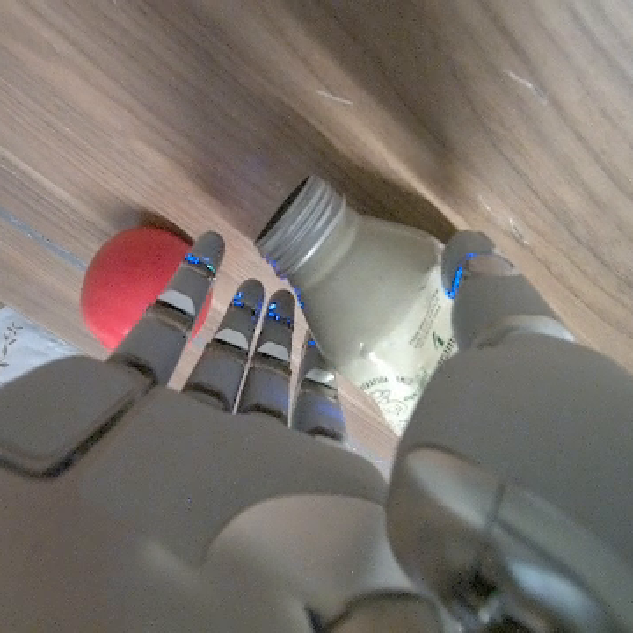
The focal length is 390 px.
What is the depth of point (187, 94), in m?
0.167
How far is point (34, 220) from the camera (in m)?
0.302
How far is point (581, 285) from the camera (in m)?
0.161
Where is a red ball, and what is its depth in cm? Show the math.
Pixel: (138, 261)
Endpoints: (86, 325), (162, 230)
Size in pixels = √((162 − 86)² + (325 − 230)²) = 122 px
Real size ≈ 6.6 cm
Depth = focal length × real size ÷ size in pixels = 390 × 6.6 ÷ 122 = 21.1 cm
